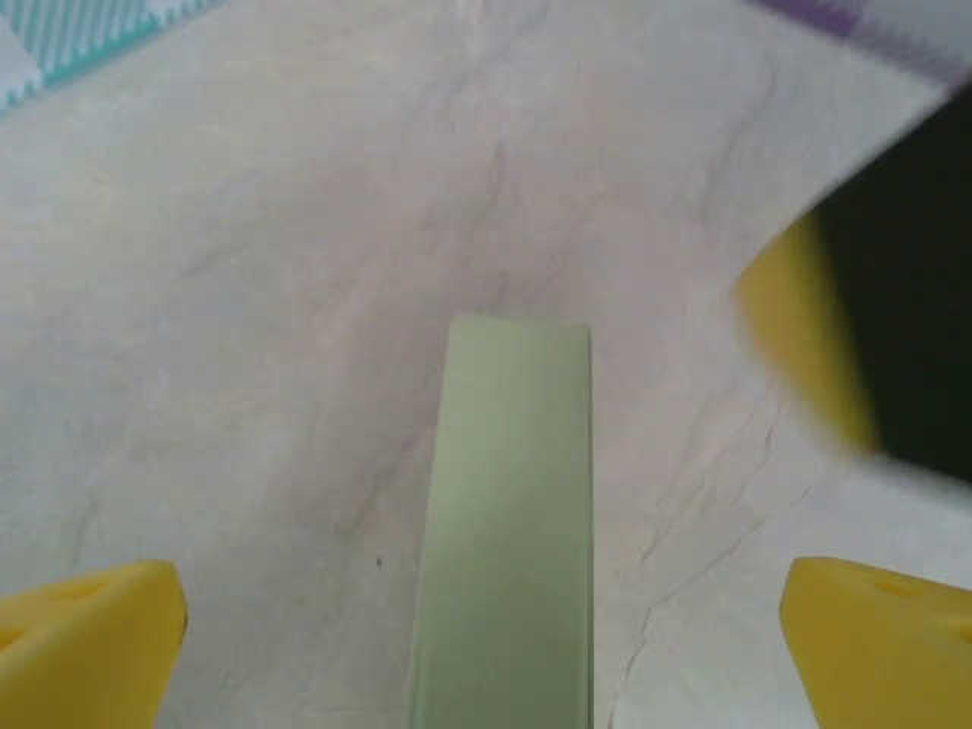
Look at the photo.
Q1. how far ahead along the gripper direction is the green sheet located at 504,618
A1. 30 millimetres

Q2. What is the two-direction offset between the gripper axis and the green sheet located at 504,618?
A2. right: 6 millimetres, down: 41 millimetres

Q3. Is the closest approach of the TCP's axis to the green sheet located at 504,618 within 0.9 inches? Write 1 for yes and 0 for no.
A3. 0

